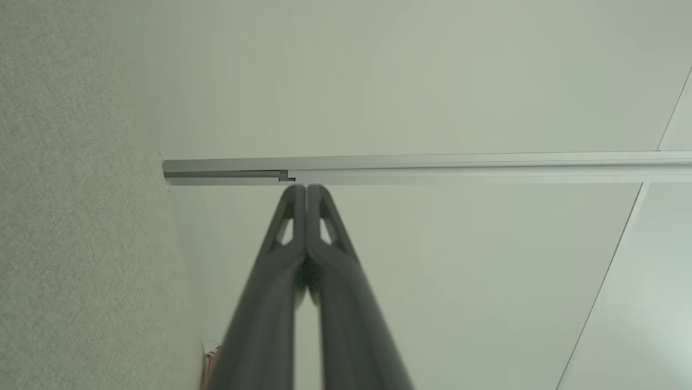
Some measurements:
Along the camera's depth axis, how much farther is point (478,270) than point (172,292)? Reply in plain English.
Depth-wise, point (478,270) exceeds point (172,292) by 50.0 centimetres.
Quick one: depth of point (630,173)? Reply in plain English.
In this image, the depth of point (630,173) is roughly 80.0 centimetres.
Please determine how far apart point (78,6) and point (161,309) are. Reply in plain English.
Straight-line distance, point (78,6) to point (161,309): 29.2 centimetres.
